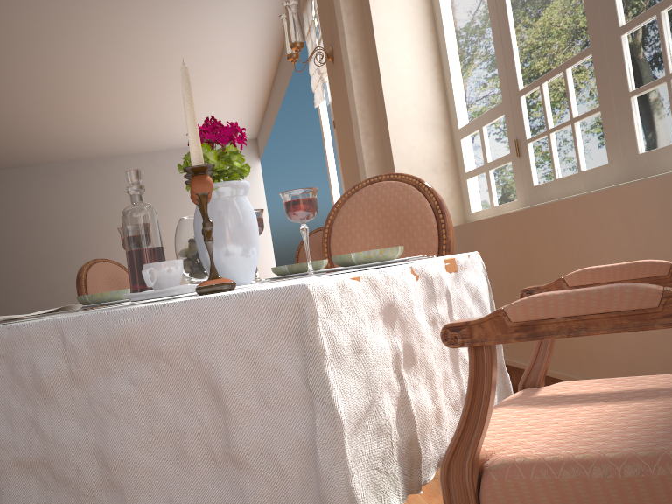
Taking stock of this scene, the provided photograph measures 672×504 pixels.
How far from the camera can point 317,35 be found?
8.03 metres

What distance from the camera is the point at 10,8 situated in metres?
8.50

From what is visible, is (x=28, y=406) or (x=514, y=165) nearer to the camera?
(x=28, y=406)

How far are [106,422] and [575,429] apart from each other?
1.98 ft

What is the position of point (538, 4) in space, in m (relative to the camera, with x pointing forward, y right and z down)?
(3.06, 0.80, -0.97)

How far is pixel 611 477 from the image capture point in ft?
2.86

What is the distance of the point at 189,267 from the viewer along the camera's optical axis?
54.5 inches

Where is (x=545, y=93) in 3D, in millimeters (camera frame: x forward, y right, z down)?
(3108, 837, -634)

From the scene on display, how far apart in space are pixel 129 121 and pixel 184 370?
14.6m

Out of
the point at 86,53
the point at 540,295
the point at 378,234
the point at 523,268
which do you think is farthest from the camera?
the point at 86,53

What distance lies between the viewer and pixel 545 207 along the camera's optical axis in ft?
9.48

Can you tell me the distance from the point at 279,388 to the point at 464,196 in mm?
3470

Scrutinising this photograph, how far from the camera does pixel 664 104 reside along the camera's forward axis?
2345 millimetres

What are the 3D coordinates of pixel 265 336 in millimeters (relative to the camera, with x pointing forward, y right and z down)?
(870, -79, 95)

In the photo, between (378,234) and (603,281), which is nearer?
(603,281)

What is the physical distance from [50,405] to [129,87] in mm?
12116

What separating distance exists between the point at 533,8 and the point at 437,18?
120 cm

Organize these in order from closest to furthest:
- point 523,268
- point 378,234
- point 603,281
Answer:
point 603,281
point 378,234
point 523,268

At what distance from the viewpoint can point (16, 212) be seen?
58.5ft

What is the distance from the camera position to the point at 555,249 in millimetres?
2859

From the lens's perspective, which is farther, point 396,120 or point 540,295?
point 396,120

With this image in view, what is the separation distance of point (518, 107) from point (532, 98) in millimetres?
130

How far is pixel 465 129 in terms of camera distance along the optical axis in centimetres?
406
